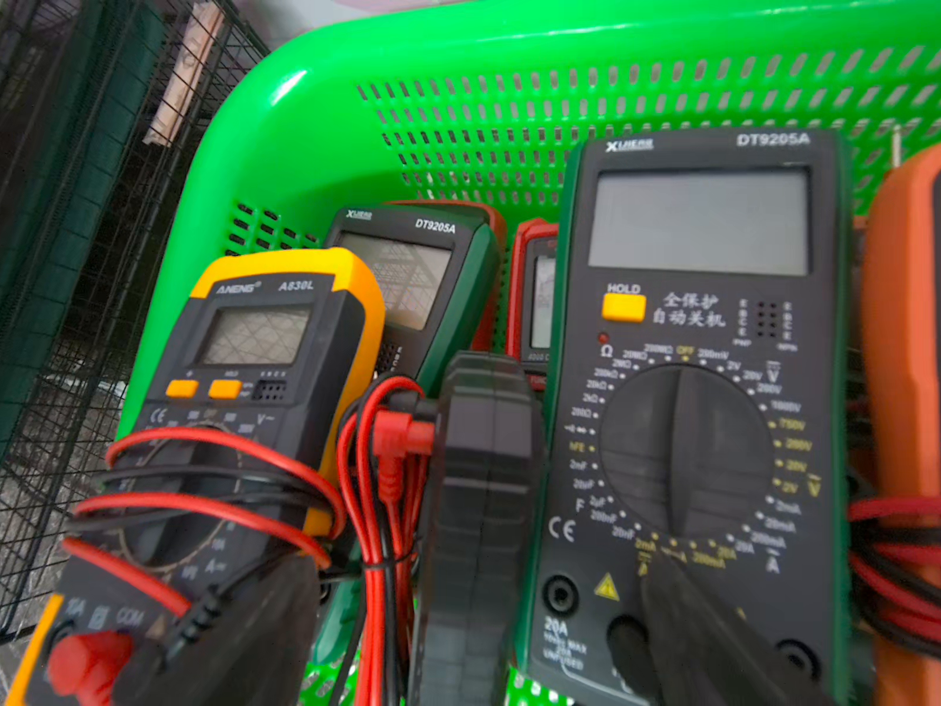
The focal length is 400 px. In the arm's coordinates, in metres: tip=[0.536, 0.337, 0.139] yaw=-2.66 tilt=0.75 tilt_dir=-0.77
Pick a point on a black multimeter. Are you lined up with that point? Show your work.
Black multimeter: at (481, 478)
Spot straight below the gripper: (482, 578)
Error right in the image ≈ 0.003 m
Error up in the image ≈ 0.022 m
Image right, in the arm's axes = (cos(yaw), sin(yaw)) = (cos(-2.66), sin(-2.66)) = (-0.886, -0.463)
Image up, in the arm's axes = (-sin(yaw), cos(yaw)) = (0.463, -0.886)
Move = error right * image right + error up * image up = 0.003 * (-0.886, -0.463) + 0.022 * (0.463, -0.886) = (0.008, -0.021) m
New position = tip + move = (0.536, 0.337) + (0.008, -0.021) = (0.544, 0.316) m
Distance to move = sqrt(0.008^2 + (-0.021)^2) = 0.022 m
Lined up (within 0.02 m)? 0.022 >= 0.02, so no
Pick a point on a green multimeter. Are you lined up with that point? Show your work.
Green multimeter: at (694, 365)
Spot straight below the gripper: (482, 578)
Error right in the image ≈ 0.057 m
Error up in the image ≈ 0.051 m
Image right, in the arm's axes = (cos(yaw), sin(yaw)) = (cos(-2.66), sin(-2.66)) = (-0.886, -0.463)
Image up, in the arm's axes = (-sin(yaw), cos(yaw)) = (0.463, -0.886)
Move = error right * image right + error up * image up = 0.057 * (-0.886, -0.463) + 0.051 * (0.463, -0.886) = (-0.027, -0.072) m
New position = tip + move = (0.536, 0.337) + (-0.027, -0.072) = (0.509, 0.265) m
Distance to move = sqrt((-0.027)^2 + (-0.072)^2) = 0.077 m
Lined up (within 0.02 m)? 0.077 >= 0.02, so no
